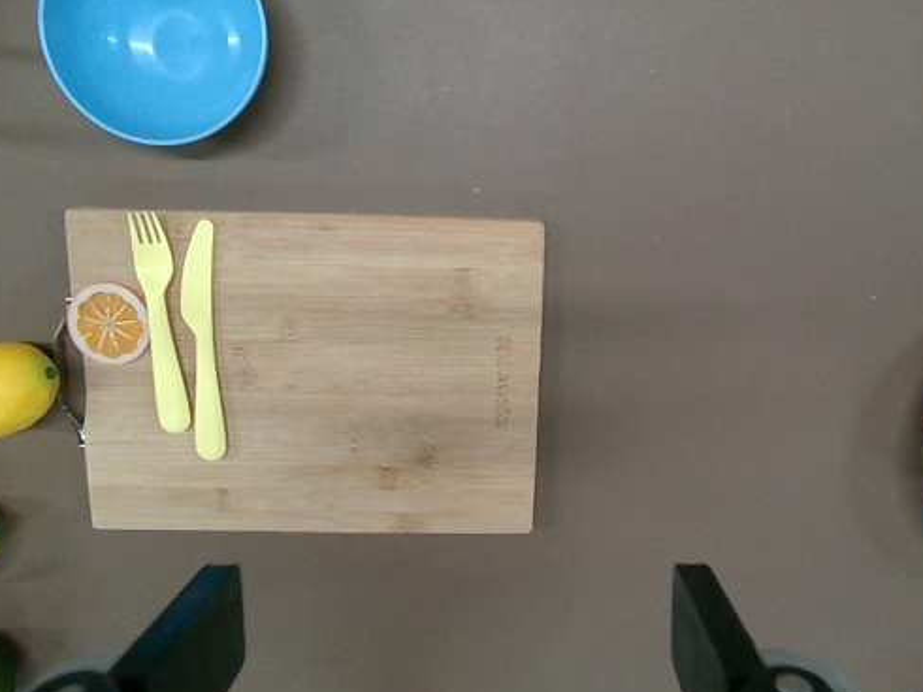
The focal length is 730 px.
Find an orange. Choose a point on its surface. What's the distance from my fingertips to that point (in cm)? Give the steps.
Where the fingertips would meet: at (459, 580), depth ≈ 16.4 cm
Orange: at (108, 315), depth ≈ 50.2 cm
Forward = object depth − fingertip depth = 50.2 − 16.4 = 33.8 cm
Right of the fingertips ≈ -26.4 cm
Down from the fingertips ≈ -5.4 cm
Straight-line distance = √(forward² + right² + down²) = √(33.8² + (-26.4)² + (-5.4)²) = 43.2 cm
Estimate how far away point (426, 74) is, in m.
0.500
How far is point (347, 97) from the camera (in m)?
0.500
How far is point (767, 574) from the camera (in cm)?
58.6
